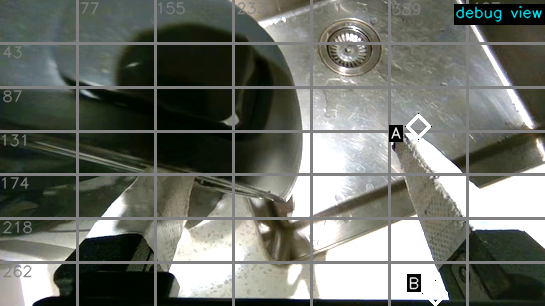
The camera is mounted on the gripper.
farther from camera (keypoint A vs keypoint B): Keypoint A.
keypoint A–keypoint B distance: 34.5 centimetres.
